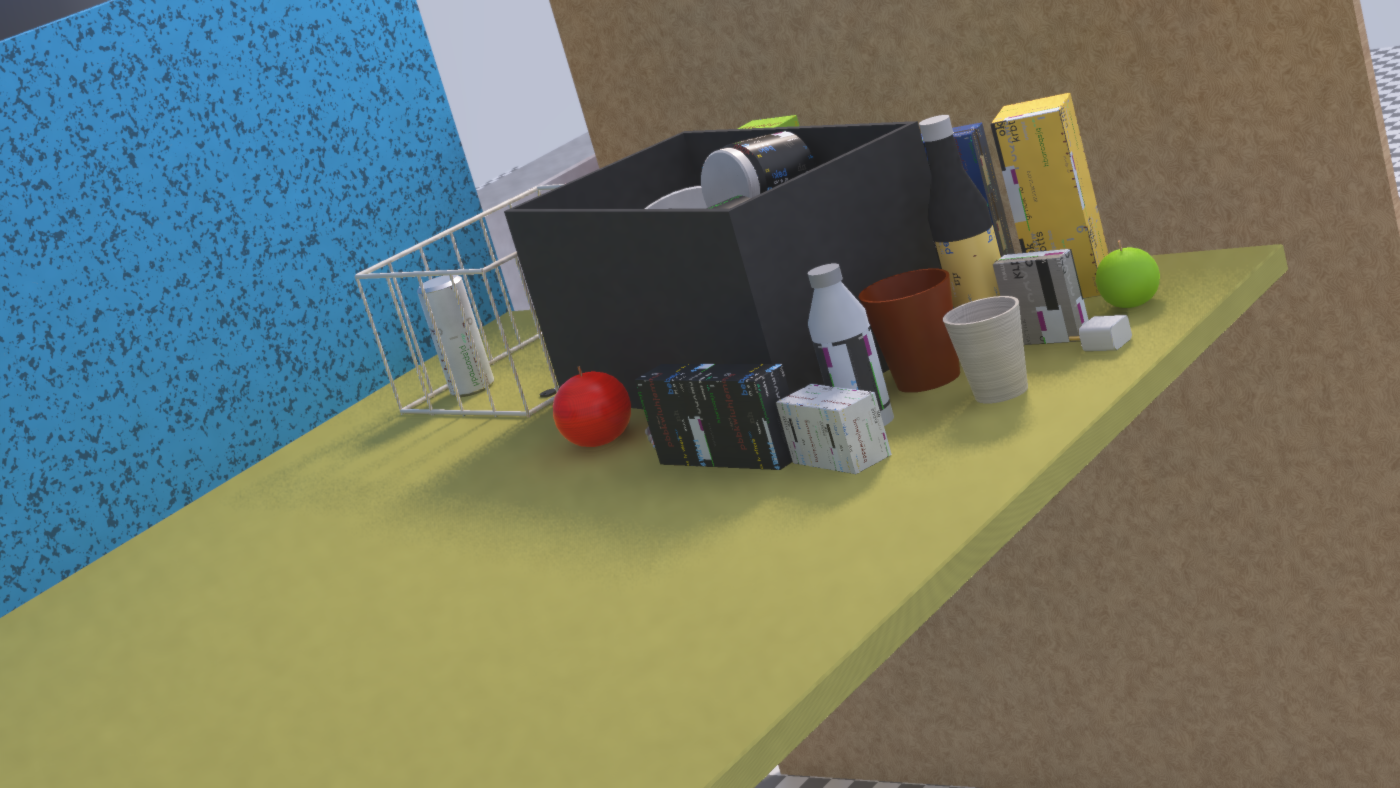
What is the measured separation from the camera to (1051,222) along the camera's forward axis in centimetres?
239.6

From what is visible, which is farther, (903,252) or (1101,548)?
(1101,548)

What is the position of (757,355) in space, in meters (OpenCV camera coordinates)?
(0.055, -0.037, 2.290)

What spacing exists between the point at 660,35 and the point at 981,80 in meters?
0.466

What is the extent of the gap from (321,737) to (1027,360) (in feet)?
2.600

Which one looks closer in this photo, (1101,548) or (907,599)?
(907,599)

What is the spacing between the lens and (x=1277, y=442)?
282.1 centimetres

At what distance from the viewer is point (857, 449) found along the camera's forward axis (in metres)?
2.111

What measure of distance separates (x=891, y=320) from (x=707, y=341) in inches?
7.78

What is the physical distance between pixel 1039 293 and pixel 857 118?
0.733m

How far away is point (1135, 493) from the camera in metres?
2.962

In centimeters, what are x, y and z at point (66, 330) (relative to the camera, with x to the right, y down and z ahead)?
(-66.7, -6.7, 249.9)

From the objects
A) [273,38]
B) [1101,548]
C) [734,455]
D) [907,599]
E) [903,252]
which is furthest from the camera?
[1101,548]

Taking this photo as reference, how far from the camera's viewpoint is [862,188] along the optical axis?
2337mm

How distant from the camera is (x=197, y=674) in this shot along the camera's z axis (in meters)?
2.100

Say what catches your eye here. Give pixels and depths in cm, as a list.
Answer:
- box (1050,183): 238.2 cm

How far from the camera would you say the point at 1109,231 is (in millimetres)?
2834

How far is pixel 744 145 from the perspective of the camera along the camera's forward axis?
8.040ft
